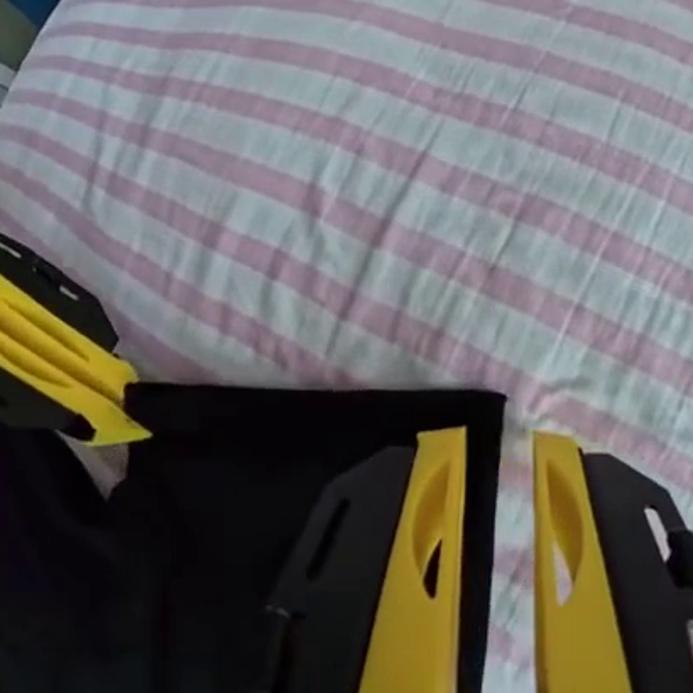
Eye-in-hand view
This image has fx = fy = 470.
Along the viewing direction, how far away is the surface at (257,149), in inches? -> 10.3 inches
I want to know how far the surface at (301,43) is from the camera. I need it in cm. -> 26.2 centimetres
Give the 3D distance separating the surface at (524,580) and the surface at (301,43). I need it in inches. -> 12.3 inches
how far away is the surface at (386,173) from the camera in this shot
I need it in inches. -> 8.8 inches
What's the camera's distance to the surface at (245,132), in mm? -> 268 millimetres
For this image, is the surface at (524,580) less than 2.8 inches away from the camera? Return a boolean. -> false
